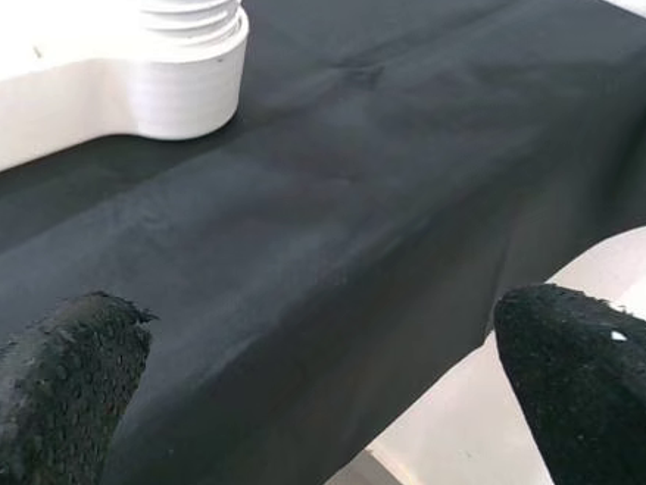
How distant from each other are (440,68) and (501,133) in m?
0.054

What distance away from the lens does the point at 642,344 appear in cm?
7.8

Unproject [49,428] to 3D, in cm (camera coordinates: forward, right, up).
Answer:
(6.6, -3.1, -2.1)

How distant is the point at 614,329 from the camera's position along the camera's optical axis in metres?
0.081

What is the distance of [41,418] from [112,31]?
0.186 meters

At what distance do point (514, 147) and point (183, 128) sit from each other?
0.488 feet

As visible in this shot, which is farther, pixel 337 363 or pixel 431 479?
pixel 431 479

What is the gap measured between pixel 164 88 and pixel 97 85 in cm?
2.4

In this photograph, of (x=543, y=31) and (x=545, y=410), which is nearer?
(x=545, y=410)

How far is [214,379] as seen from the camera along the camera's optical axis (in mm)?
178

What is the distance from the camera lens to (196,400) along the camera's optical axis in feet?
0.570

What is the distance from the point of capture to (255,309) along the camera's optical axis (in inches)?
7.70

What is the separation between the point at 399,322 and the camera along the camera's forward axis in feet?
0.804

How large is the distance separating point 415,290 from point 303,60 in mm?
132

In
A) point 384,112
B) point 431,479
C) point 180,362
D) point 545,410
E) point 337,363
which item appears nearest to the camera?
point 545,410

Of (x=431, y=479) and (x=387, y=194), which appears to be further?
(x=431, y=479)

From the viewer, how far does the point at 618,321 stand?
0.083 meters

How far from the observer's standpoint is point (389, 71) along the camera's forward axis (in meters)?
0.305

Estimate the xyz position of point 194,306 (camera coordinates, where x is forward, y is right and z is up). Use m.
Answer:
(0.190, -0.041, -0.021)

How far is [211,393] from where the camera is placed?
177 millimetres

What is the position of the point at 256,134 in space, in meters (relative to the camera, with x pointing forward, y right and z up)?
(0.256, -0.029, 0.046)

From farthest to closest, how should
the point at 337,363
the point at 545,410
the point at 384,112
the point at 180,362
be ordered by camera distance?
the point at 384,112, the point at 337,363, the point at 180,362, the point at 545,410

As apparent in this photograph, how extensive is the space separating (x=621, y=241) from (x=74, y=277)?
1.286 ft
